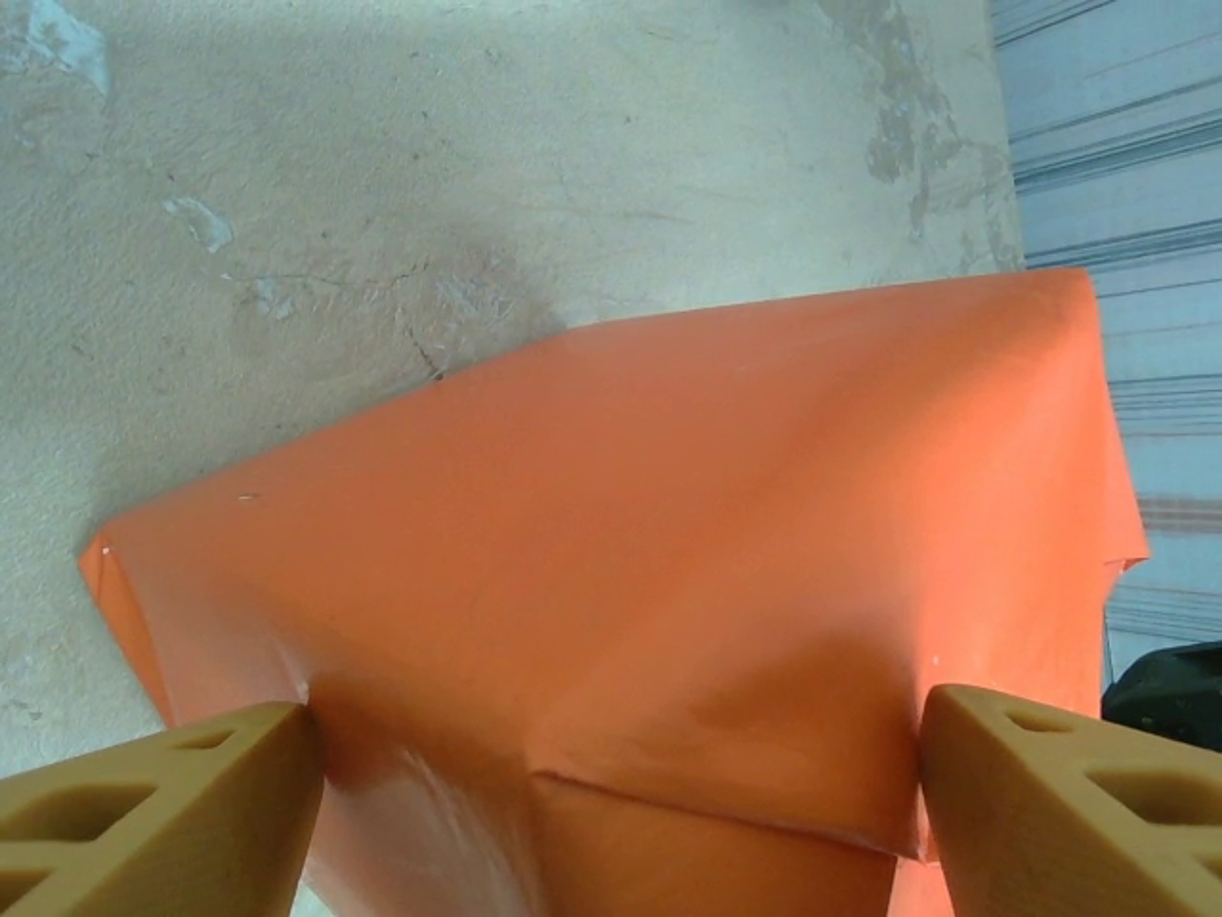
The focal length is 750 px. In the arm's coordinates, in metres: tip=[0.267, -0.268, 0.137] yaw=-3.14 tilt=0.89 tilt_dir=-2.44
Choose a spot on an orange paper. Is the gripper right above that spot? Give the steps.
Orange paper: at (613, 602)
Where the gripper would land: (609, 725)
Offset right in the picture ≈ -0.013 m
Offset up in the picture ≈ 0.018 m
Picture right, in the arm's axes = (cos(yaw), sin(yaw)) = (cos(-3.14), sin(-3.14)) = (-1.000, -0.002)
Picture up, in the arm's axes = (-sin(yaw), cos(yaw)) = (0.002, -1.000)
Move = offset right * picture right + offset up * picture up = -0.013 * (-1.000, -0.002) + 0.018 * (0.002, -1.000) = (0.013, -0.018) m
Goal = tip + move = (0.267, -0.268) + (0.013, -0.018) = (0.280, -0.286) m
Distance to move = sqrt(0.013^2 + (-0.018)^2) = 0.022 m
Lined up (within 0.02 m)? 0.022 >= 0.02, so no
